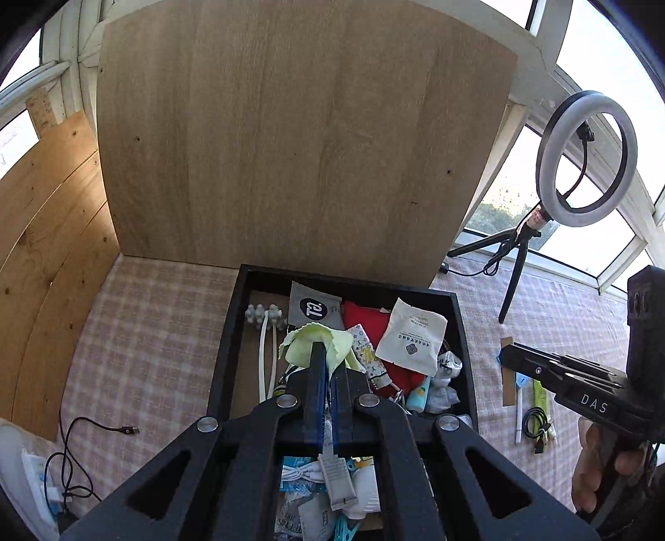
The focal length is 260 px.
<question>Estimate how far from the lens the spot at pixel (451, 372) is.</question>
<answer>Looks like 11.1 inches.</answer>
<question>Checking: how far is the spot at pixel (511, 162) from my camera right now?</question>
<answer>I'd say 14.1 inches.</answer>
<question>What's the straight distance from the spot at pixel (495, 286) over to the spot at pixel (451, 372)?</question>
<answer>My estimate is 11.4 inches.</answer>
